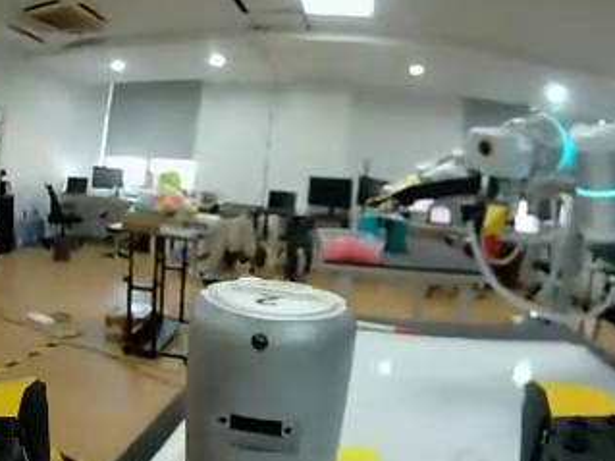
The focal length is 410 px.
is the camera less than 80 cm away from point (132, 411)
no
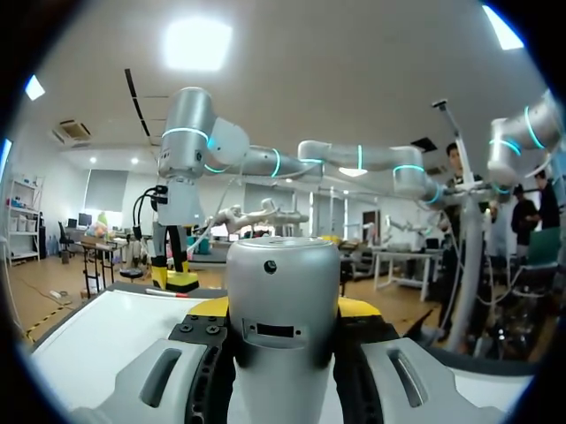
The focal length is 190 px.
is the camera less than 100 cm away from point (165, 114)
no
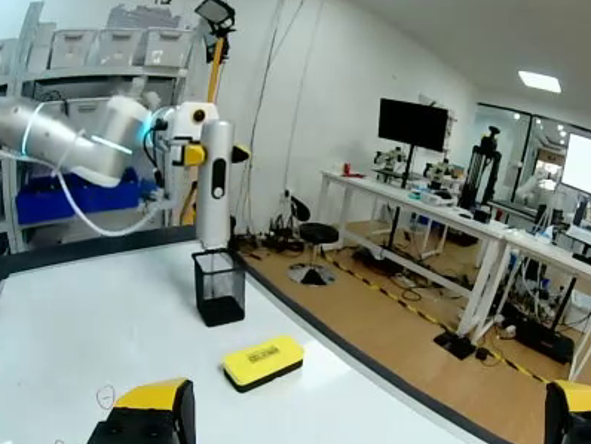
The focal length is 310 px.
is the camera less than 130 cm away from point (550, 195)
no
